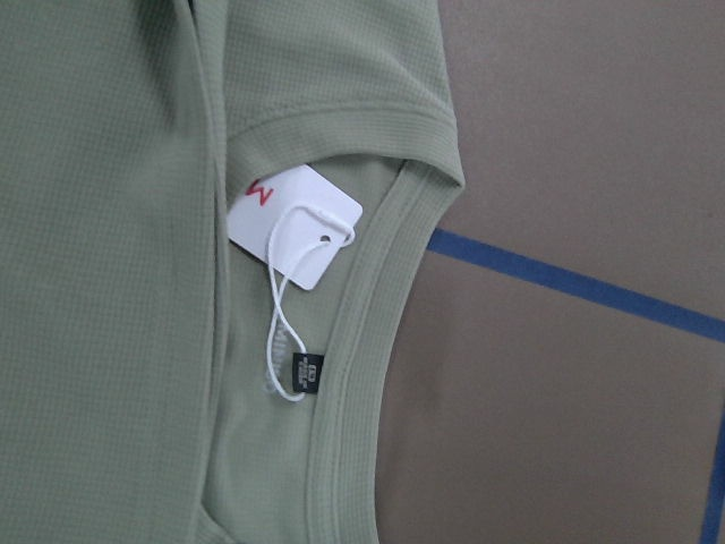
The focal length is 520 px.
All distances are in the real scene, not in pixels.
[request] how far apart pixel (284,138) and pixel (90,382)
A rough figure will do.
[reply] 11 centimetres
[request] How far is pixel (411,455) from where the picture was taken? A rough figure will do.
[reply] 21 centimetres
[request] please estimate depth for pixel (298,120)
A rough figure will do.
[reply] 20 centimetres
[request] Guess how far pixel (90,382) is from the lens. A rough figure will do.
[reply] 18 centimetres
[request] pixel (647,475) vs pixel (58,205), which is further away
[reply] Pixel (647,475)
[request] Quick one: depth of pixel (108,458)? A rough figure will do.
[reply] 18 centimetres
